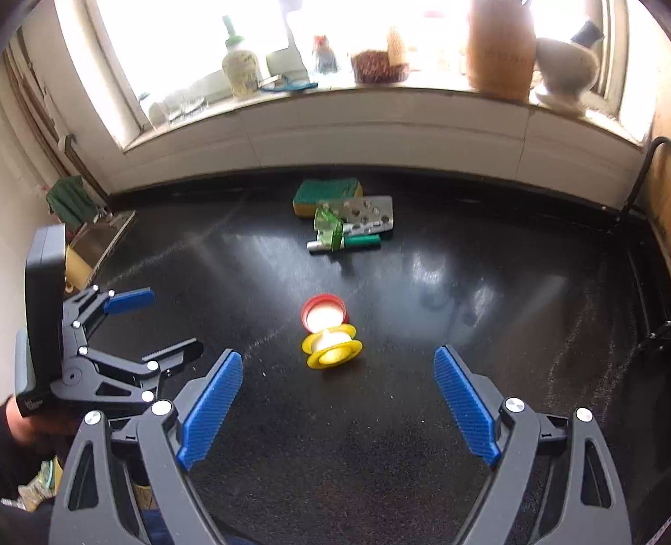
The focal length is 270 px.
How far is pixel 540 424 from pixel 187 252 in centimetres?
51.5

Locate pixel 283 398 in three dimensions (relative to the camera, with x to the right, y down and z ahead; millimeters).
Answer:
(-55, 133, 264)

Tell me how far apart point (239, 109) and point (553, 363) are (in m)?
0.571

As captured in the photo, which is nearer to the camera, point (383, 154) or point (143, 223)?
point (383, 154)

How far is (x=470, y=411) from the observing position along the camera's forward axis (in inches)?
3.09

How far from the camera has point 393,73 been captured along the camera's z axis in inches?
11.08

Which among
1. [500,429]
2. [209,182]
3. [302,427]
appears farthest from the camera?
[209,182]

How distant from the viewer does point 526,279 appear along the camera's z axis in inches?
11.11

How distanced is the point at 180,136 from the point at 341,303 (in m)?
0.483

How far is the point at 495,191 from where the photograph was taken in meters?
0.346

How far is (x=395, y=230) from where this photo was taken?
0.370 meters

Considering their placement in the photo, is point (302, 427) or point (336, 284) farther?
point (336, 284)

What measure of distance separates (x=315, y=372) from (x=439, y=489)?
0.589ft

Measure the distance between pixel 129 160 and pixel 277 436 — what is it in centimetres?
76.7

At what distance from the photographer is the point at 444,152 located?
34.5 cm

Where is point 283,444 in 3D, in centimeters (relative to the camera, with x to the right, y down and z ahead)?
(-5.3, 17.4, 23.4)

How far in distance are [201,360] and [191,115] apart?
0.466 meters

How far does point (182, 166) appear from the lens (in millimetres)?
529

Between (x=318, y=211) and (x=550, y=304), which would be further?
(x=318, y=211)

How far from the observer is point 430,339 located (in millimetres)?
271

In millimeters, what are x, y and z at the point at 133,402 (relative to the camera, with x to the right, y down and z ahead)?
(-119, 75, 112)

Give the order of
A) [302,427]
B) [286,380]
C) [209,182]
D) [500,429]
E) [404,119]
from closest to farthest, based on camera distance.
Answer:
[500,429]
[302,427]
[286,380]
[404,119]
[209,182]

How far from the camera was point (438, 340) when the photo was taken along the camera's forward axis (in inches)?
10.56
